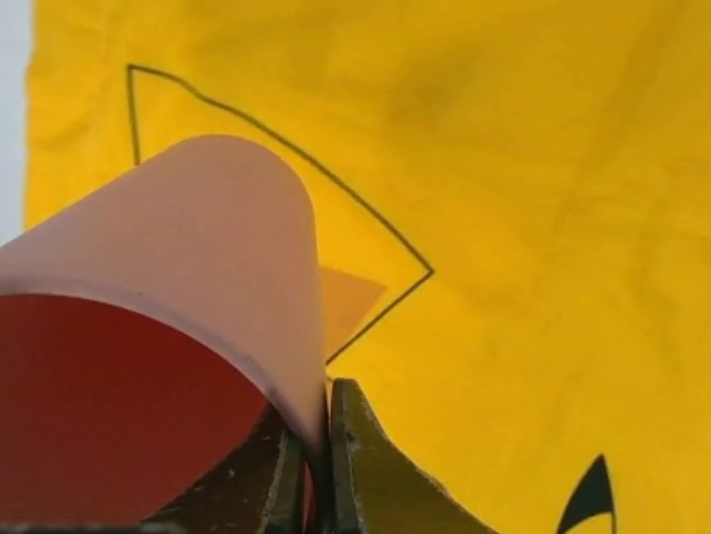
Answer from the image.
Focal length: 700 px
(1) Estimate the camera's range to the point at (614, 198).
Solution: ~28.8 cm
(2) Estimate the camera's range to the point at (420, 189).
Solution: ~31.0 cm
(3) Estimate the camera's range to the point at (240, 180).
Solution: ~18.5 cm
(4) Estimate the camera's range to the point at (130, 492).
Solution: ~16.3 cm
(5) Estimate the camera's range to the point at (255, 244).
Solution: ~14.8 cm
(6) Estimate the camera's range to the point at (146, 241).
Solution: ~12.2 cm
